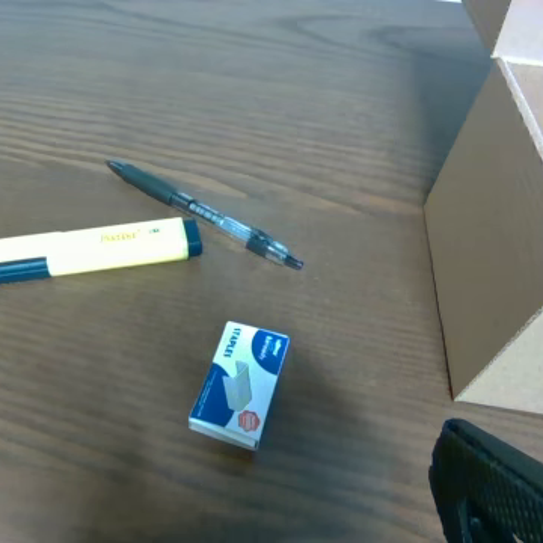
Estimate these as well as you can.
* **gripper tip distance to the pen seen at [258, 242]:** 19.3 centimeters.
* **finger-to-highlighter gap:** 18.1 centimeters.
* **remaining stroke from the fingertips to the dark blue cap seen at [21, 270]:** 16.0 centimeters.
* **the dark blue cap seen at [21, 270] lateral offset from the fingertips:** Left: 9.5 centimeters.
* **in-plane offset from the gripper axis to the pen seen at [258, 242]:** Right: 3.1 centimeters, down: 3.5 centimeters.
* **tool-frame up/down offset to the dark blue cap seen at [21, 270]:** Down: 4.0 centimeters.
